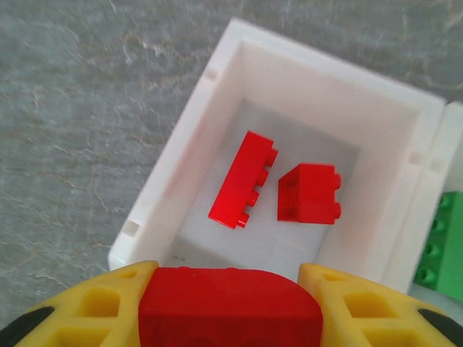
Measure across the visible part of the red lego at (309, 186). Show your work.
True size ≈ 3.0 cm
Edges: (308, 222), (311, 164)
Apparent size = √((311 − 308)² + (222 − 164)²) = 58 px
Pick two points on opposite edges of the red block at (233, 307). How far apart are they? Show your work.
True size ≈ 4.1 cm
Edges: (139, 307), (319, 307)
Apparent size = 319 − 139 = 180 px
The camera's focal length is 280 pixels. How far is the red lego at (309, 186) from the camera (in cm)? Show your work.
Distance from the camera = focal length × true size / apparent size = 280 × 3.0 / 58 = 14.5 cm
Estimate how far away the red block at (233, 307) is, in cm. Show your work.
Distance from the camera = focal length × true size / apparent size = 280 × 4.1 / 180 = 6.4 cm
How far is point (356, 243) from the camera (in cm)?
14.8
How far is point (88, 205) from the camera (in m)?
0.22
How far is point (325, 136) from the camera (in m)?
0.22
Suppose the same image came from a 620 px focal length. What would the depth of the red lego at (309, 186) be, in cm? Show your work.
Distance from the camera = focal length × true size / apparent size = 620 × 3.0 / 58 = 32.1 cm
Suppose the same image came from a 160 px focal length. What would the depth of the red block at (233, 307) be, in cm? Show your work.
Distance from the camera = focal length × true size / apparent size = 160 × 4.1 / 180 = 3.6 cm
